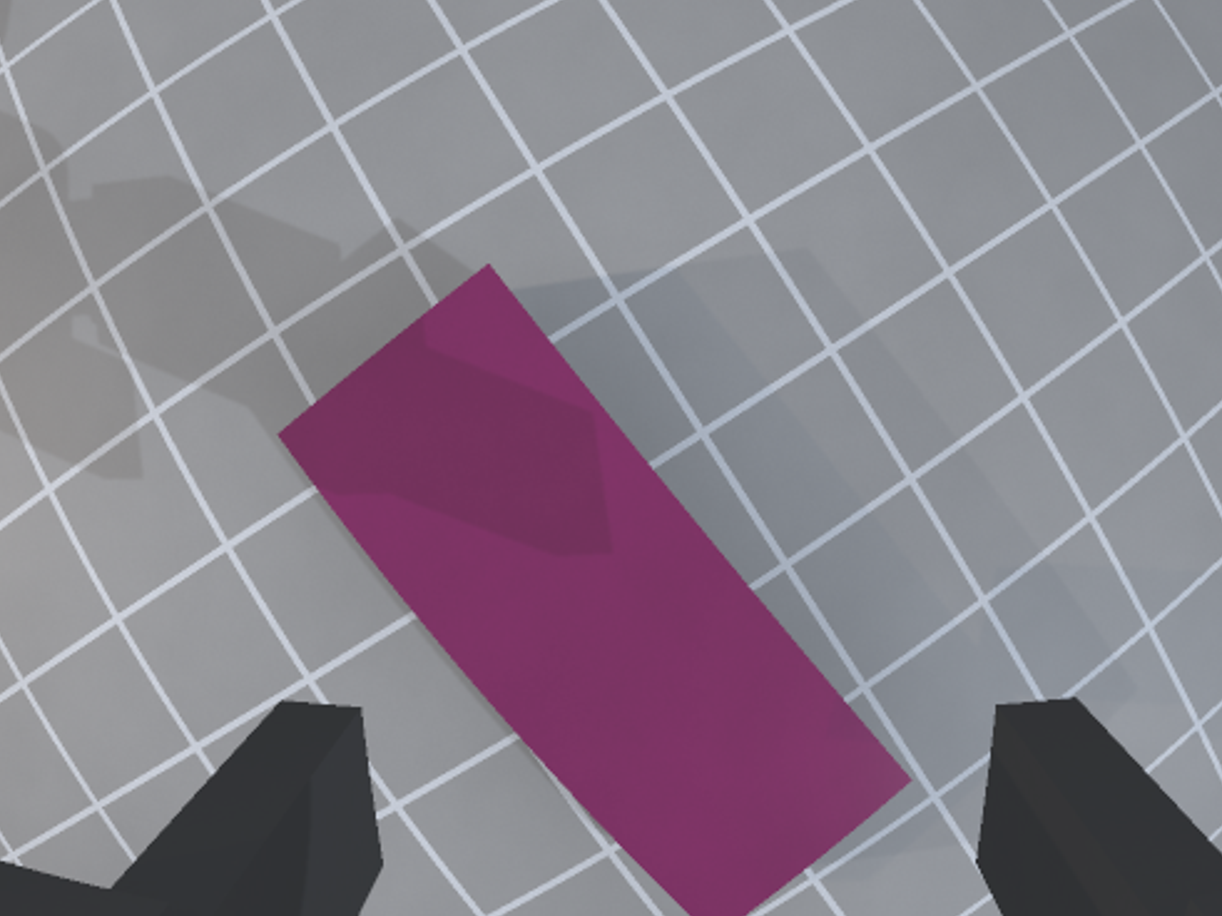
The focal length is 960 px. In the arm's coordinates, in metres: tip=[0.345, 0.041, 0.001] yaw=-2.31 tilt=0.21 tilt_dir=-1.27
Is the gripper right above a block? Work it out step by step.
Block: at (591, 606)
Where the gripper would land: (640, 674)
Error right in the image ≈ -0.009 m
Error up in the image ≈ 0.013 m
Image right, in the arm's axes = (cos(yaw), sin(yaw)) = (cos(-2.31), sin(-2.31)) = (-0.674, -0.739)
Image up, in the arm's axes = (-sin(yaw), cos(yaw)) = (0.739, -0.674)
Move = error right × image right + error up × image up = -0.009 × (-0.674, -0.739) + 0.013 × (0.739, -0.674) = (0.016, -0.002) m
New position = tip + move = (0.345, 0.041) + (0.016, -0.002) = (0.361, 0.039) m
Length of the move = √(0.016² + (-0.002)²) = 0.016 m
Lined up (within 0.02 m)? 0.016 < 0.02, so yes
